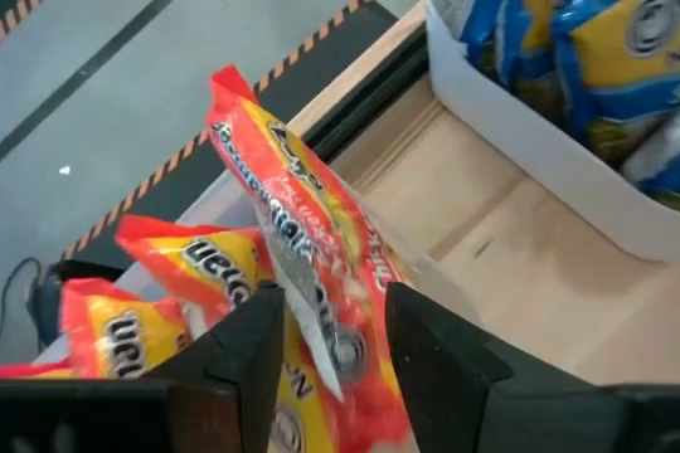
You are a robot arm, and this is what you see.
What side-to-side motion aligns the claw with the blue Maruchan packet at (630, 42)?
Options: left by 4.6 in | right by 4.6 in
right by 4.6 in
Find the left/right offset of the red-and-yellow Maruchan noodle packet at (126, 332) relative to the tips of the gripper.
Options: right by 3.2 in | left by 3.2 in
left by 3.2 in
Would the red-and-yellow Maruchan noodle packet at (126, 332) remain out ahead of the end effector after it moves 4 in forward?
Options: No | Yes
No
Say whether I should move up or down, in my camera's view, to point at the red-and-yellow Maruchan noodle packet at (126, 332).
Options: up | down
down
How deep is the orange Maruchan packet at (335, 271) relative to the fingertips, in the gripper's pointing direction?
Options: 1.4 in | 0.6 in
1.4 in
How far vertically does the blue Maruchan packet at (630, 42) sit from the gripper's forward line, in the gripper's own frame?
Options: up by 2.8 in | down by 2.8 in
up by 2.8 in
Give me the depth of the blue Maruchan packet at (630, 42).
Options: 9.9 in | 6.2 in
6.2 in
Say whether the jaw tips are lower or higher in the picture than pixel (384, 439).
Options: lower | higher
higher
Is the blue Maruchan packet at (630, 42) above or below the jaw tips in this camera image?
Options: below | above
above
